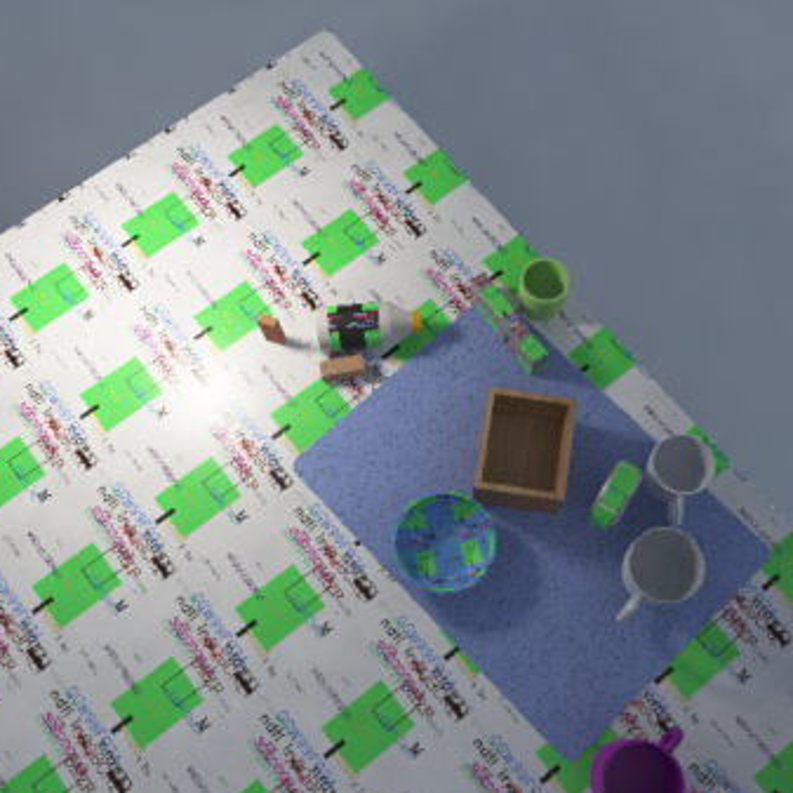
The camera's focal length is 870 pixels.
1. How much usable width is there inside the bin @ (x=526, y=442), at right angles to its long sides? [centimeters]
9.3 cm
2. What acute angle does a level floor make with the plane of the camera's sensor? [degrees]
21°
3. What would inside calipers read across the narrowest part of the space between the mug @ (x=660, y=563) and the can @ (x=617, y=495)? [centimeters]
3.0 cm
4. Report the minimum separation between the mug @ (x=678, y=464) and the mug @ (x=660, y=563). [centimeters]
1.6 cm
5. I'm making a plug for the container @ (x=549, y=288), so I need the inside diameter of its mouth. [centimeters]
5.7 cm
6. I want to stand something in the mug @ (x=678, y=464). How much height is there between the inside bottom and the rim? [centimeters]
6.2 cm
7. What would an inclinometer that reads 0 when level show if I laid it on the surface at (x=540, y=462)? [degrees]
0°
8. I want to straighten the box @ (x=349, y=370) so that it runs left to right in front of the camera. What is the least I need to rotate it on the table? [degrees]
10°
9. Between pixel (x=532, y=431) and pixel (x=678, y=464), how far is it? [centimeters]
19.1 cm
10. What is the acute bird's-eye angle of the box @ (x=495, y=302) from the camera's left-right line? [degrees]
57°
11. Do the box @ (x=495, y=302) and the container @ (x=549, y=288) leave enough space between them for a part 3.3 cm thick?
no
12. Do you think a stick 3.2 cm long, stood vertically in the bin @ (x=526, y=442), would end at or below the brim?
yes
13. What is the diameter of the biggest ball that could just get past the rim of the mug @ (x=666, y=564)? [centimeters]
8.6 cm
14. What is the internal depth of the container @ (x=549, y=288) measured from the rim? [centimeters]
5.4 cm
